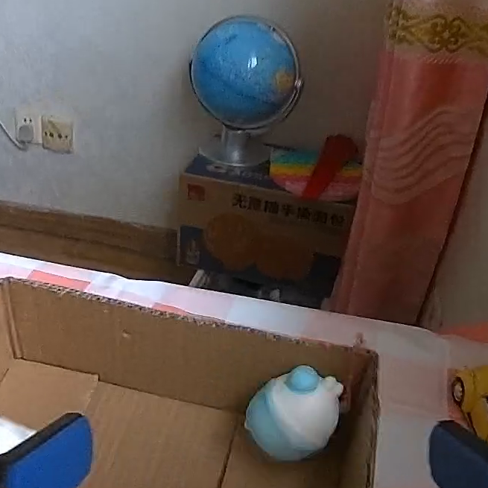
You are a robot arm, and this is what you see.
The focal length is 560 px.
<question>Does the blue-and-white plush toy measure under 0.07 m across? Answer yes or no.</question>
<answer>Yes</answer>
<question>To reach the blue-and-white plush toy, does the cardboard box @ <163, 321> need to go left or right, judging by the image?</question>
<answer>right</answer>
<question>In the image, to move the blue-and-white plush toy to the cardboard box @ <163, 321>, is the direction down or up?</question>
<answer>up</answer>
